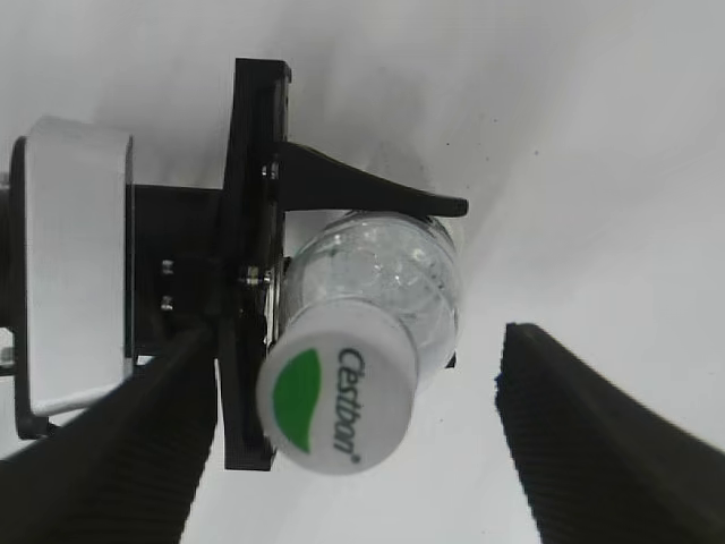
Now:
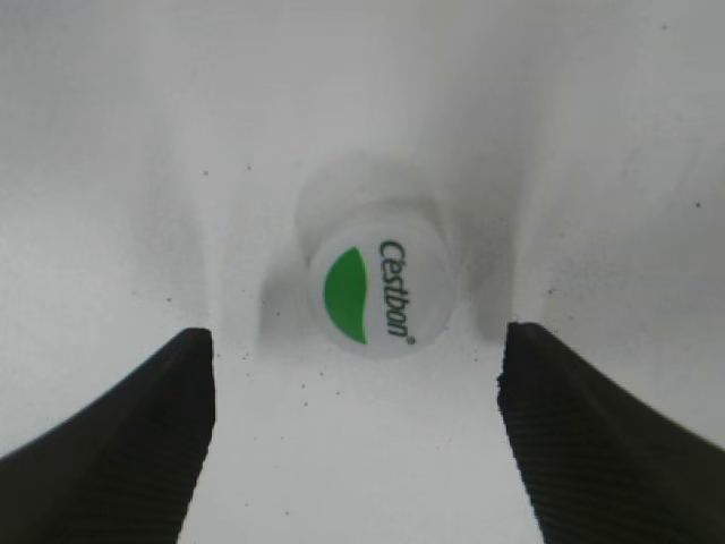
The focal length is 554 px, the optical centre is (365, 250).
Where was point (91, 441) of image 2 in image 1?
on the gripper
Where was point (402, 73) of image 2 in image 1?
out of view
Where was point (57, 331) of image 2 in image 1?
[654, 404]
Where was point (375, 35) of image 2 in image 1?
out of view
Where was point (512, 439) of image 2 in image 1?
on the gripper
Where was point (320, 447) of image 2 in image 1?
out of view
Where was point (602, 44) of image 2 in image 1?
out of view
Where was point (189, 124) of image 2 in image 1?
out of view
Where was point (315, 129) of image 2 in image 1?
out of view
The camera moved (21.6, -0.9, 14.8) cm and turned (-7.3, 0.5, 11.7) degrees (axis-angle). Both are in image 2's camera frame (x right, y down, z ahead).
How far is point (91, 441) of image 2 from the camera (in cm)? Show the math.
Same point in image 1: it moves with the camera, so can't triangulate
Estimated depth ≈ 7.7 cm
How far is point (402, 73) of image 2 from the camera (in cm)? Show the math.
Same point in image 1: out of view, so can't triangulate
Estimated depth ≈ 10.1 cm
